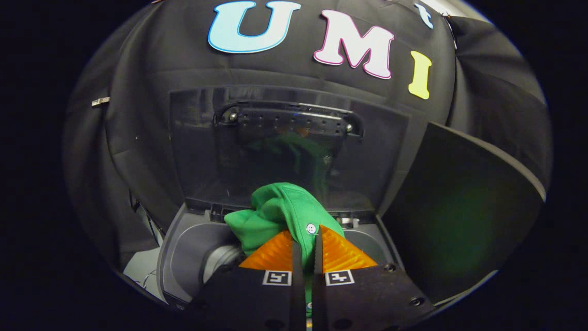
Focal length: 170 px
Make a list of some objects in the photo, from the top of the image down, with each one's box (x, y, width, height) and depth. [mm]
yellow letter I: [408, 51, 24, 49]; 668 mm
black panel: [170, 86, 254, 125]; 212 mm

